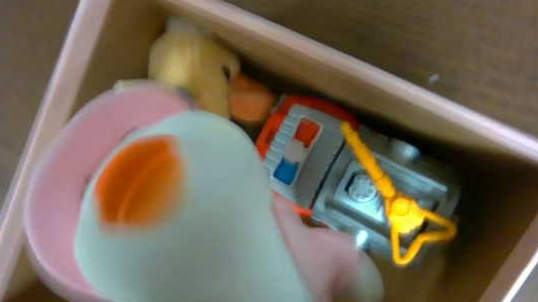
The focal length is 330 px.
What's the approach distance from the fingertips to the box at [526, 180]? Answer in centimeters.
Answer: Roughly 2.9 centimeters ahead of the tips.
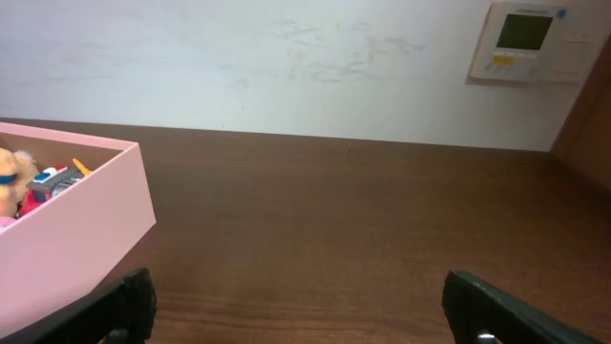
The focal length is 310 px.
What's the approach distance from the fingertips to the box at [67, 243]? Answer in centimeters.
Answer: Roughly 12.5 centimeters ahead of the tips.
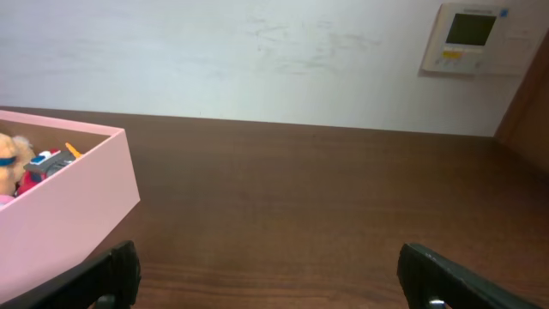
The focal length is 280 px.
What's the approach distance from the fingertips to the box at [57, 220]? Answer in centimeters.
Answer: Roughly 12.1 centimeters ahead of the tips.
